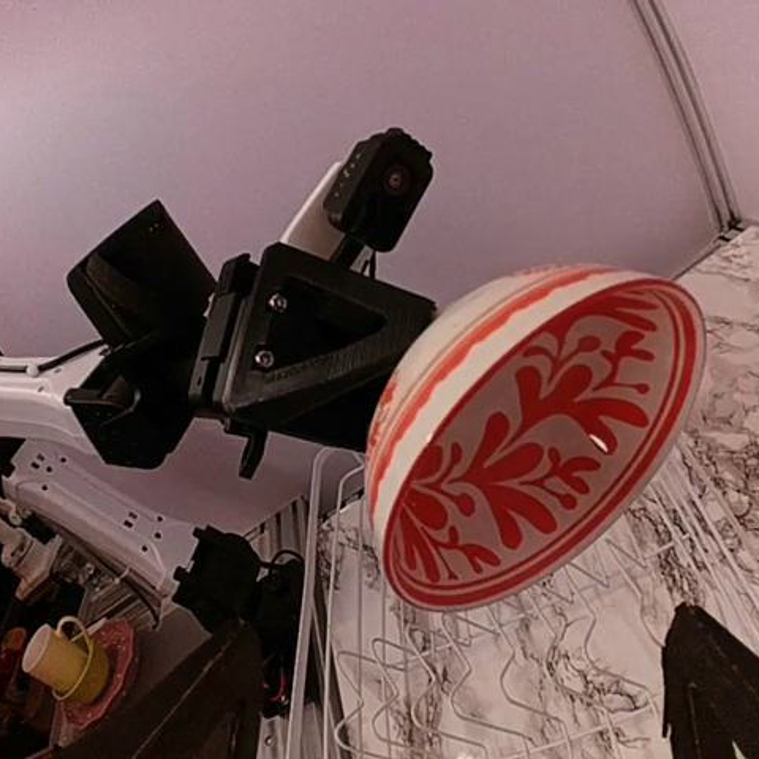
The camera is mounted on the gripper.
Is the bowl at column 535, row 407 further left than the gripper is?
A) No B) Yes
A)

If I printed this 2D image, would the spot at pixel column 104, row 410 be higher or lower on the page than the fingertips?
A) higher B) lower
A)

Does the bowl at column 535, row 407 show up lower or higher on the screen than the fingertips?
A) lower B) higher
B)

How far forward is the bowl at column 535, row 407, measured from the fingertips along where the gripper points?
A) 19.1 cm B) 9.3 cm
B)

